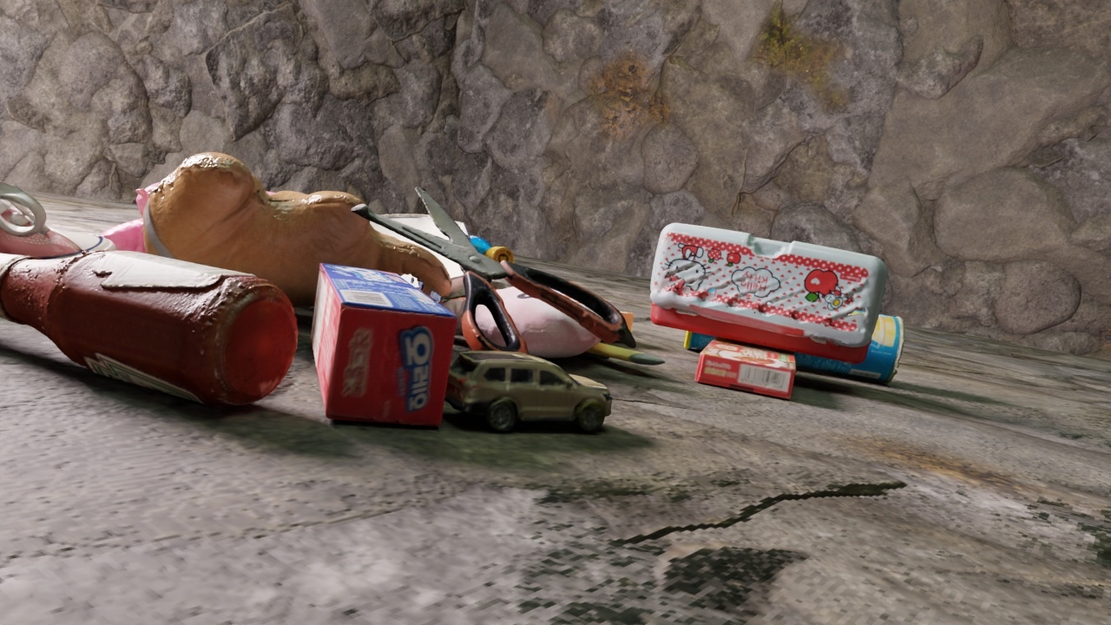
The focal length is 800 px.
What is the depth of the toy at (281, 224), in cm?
61.3
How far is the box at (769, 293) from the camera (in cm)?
74.1
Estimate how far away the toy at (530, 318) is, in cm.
65.2
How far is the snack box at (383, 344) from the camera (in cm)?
45.4
